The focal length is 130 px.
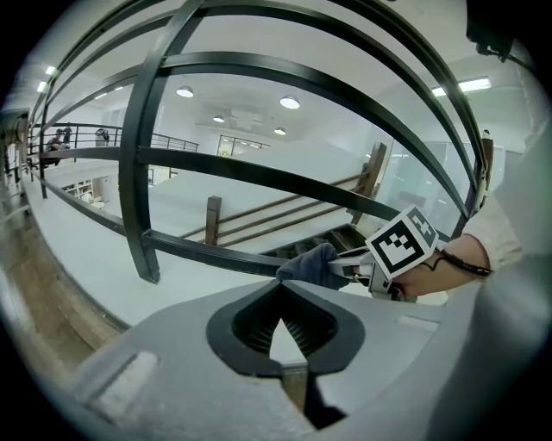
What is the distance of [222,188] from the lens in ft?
5.167

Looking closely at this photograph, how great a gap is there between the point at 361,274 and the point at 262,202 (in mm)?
1537

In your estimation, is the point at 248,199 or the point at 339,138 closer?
the point at 248,199

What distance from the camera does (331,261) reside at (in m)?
0.251

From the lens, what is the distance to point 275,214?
5.642ft

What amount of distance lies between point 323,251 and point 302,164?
1481mm

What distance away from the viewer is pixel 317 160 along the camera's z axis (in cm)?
152.9

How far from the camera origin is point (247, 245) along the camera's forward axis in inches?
72.35

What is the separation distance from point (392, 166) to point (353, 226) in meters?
2.499

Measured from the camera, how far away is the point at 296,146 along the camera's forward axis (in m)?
1.467

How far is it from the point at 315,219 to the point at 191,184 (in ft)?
5.735

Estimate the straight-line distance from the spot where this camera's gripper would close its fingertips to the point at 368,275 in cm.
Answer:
16.6

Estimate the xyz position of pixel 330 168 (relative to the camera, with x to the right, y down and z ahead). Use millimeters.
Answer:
(675, -619, 1564)

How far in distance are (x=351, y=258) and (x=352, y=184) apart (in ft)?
5.771

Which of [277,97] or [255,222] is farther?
[277,97]

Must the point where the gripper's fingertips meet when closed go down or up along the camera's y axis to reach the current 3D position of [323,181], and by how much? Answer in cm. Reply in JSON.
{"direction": "up", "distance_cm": 50.7}

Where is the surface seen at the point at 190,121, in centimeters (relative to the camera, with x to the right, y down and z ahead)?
(-431.0, -466.5, 479.2)

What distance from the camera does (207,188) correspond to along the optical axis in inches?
61.20

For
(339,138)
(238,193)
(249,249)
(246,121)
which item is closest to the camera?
(238,193)

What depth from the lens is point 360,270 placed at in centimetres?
19.4

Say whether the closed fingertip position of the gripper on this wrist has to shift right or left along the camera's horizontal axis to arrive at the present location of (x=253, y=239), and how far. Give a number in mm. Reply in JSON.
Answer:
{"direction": "left", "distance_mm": 367}

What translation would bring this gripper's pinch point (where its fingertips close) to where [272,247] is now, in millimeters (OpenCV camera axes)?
(-100, 405, 1746)

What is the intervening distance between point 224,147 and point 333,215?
23.756 ft

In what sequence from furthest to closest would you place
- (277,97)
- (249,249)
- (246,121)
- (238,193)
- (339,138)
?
(246,121) > (277,97) > (339,138) > (249,249) > (238,193)

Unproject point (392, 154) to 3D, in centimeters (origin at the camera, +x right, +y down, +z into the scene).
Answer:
(289.3, -156.3, 248.1)

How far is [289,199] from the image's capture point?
1632mm
